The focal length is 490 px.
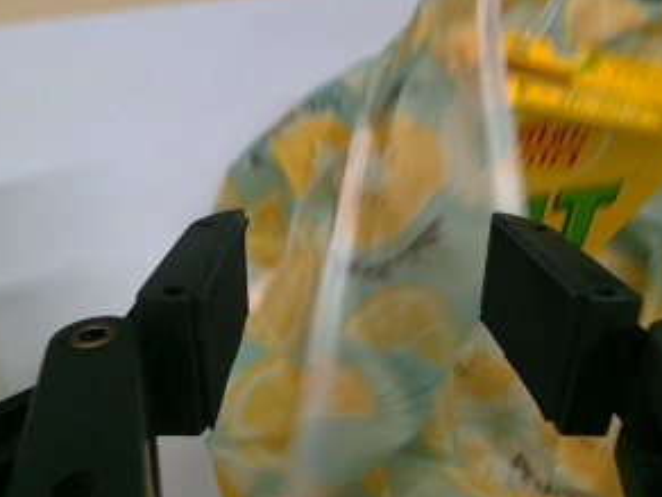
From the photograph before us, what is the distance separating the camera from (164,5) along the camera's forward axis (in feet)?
1.108

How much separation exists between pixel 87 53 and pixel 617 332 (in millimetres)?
315

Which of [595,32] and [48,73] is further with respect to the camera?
[48,73]

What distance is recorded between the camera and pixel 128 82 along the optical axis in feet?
0.919

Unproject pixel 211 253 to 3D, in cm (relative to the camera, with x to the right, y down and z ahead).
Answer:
(-2.1, 0.1, 8.6)

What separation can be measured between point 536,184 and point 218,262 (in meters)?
0.118

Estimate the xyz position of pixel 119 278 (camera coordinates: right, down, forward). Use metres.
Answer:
(-0.088, 0.012, 0.205)

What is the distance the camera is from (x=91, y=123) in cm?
25.6

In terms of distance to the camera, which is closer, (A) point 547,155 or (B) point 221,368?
(B) point 221,368

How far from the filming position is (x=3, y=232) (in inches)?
8.25

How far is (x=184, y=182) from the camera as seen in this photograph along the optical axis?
24.1 centimetres

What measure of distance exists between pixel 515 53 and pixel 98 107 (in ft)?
0.709

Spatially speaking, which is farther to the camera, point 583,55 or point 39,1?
point 39,1

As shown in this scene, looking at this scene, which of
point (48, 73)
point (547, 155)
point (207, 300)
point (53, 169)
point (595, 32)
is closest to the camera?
point (207, 300)

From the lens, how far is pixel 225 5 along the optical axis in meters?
0.345

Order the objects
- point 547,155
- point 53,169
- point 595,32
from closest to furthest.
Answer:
point 547,155
point 595,32
point 53,169

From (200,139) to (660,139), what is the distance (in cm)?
20.5

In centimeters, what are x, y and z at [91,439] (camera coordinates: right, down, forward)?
(-2.6, 2.1, 5.4)

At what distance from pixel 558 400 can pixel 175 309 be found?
6.2 cm

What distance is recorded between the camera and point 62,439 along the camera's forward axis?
0.178 feet

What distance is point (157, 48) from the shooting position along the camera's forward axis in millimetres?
303

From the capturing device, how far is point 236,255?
94mm

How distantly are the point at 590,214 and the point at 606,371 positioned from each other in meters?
0.108
